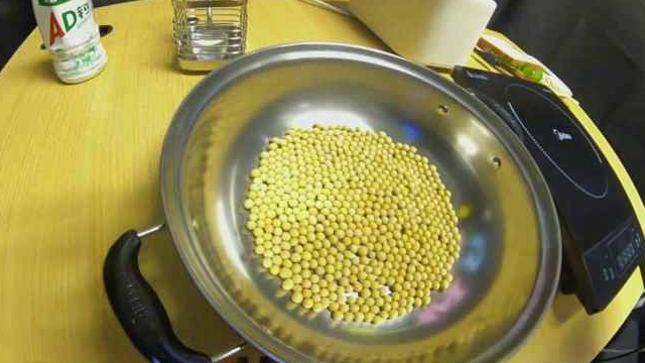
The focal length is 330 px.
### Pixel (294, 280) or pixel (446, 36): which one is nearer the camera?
Pixel (294, 280)

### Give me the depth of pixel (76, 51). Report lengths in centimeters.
25 cm

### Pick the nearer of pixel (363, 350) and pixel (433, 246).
Pixel (363, 350)

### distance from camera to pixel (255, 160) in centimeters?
24 cm

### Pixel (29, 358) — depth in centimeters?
11 cm

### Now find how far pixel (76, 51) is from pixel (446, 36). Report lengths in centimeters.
46 cm

